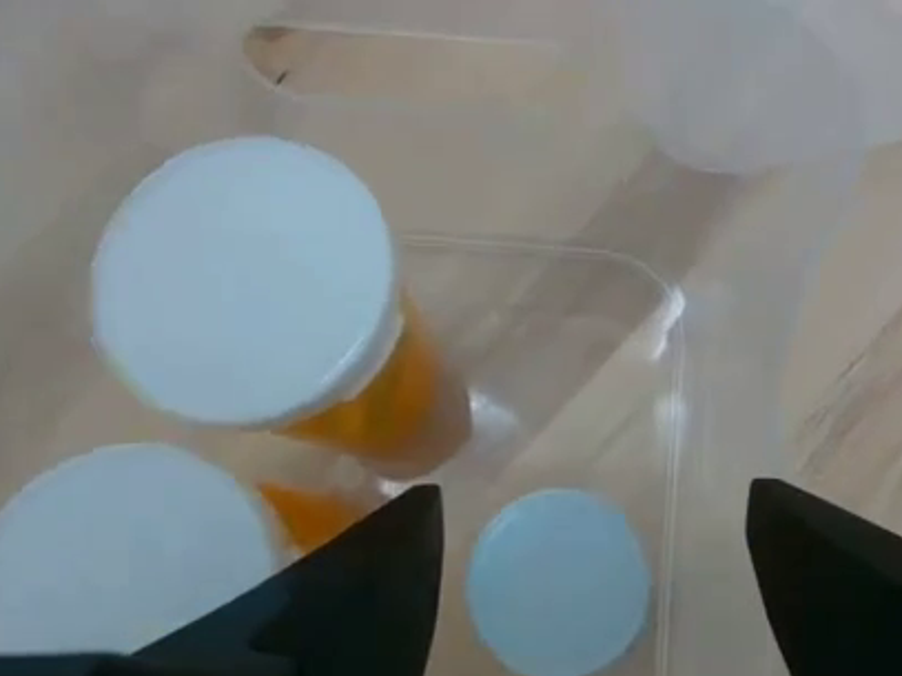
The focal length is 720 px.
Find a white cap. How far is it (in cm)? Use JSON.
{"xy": [244, 258], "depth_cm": 10.6}
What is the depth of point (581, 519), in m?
0.105
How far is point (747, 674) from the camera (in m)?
0.164
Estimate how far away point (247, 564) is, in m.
0.097
